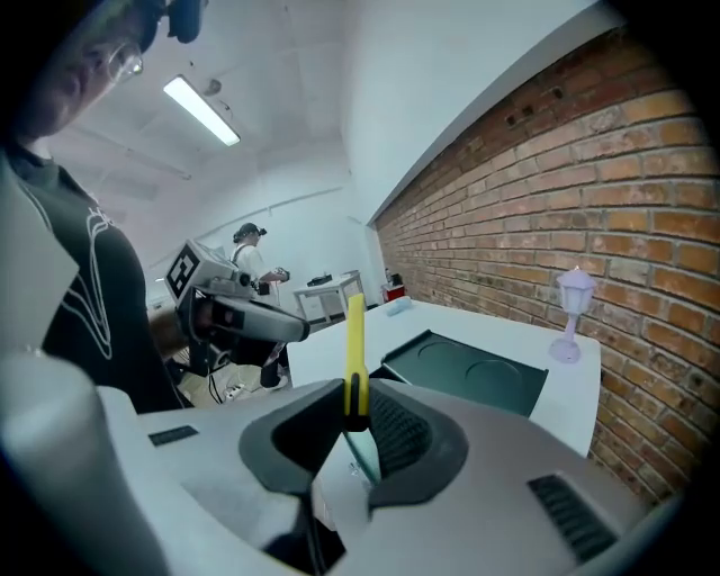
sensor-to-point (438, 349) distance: 12in
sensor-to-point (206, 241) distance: 88in
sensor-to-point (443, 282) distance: 41in
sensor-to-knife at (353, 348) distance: 5in
